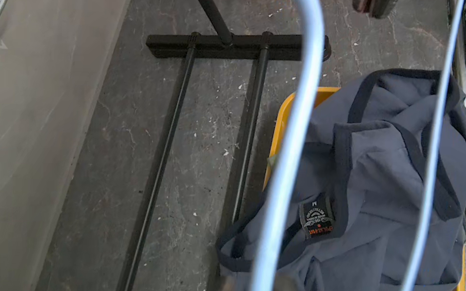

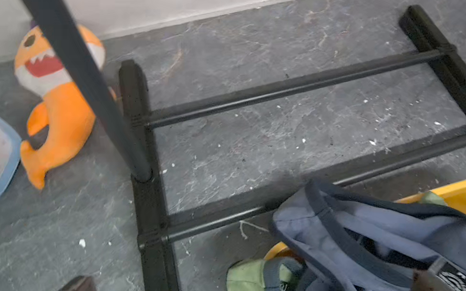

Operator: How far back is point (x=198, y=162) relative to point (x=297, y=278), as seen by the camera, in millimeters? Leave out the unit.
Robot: 148
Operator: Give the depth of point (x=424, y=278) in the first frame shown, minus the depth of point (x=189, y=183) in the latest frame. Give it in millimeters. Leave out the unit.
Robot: -138
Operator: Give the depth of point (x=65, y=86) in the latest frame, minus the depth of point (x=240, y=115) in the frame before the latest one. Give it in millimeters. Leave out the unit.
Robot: -138
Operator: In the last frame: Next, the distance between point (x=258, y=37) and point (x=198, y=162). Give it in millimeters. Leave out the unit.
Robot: 262
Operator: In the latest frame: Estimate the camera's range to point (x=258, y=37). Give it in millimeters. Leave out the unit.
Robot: 592
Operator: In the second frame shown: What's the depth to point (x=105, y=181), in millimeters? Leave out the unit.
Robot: 465
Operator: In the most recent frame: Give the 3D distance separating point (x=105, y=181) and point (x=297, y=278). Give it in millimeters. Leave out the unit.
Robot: 288
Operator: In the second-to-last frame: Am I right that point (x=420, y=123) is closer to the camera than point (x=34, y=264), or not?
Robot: yep
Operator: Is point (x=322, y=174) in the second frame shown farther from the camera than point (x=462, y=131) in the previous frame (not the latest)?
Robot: yep
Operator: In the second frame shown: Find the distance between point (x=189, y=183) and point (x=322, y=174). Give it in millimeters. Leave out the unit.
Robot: 195
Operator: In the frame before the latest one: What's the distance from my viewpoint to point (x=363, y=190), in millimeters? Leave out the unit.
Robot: 344
